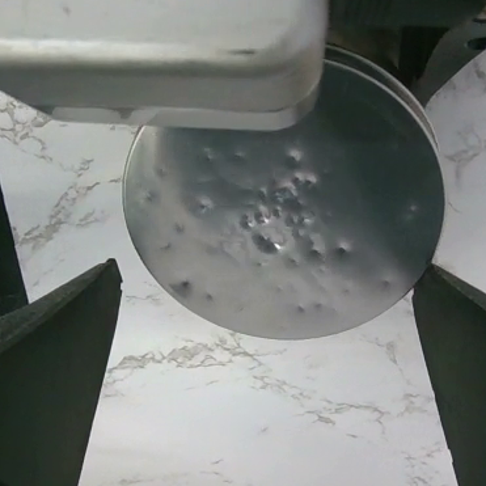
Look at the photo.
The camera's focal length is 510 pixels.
My fingers vs the round metal lid near x=294, y=232: how far apart, left to right?
Answer:
0.8 cm to the right
the depth at the round metal lid near x=294, y=232?
Answer:
Approximately 13.3 cm
